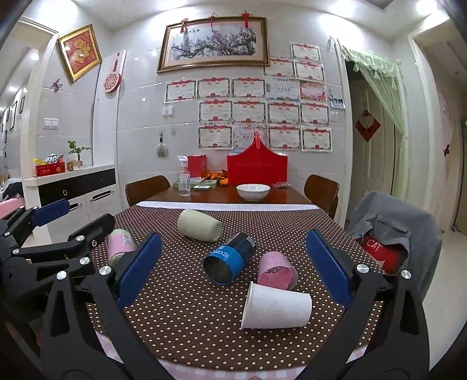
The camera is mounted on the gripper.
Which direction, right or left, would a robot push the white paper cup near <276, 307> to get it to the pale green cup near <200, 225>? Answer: Left
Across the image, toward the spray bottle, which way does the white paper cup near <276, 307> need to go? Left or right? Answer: Left
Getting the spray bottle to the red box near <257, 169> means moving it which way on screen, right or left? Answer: Right
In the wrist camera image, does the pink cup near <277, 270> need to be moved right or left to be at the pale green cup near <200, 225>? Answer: Left
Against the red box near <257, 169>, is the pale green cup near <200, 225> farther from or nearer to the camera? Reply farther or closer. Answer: Closer
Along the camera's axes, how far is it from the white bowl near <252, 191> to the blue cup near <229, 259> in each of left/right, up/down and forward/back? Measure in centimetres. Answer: 9.3 cm to the left, 8.7 cm down, 53.2 cm back
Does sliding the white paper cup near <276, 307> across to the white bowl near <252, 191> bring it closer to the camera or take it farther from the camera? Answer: Farther
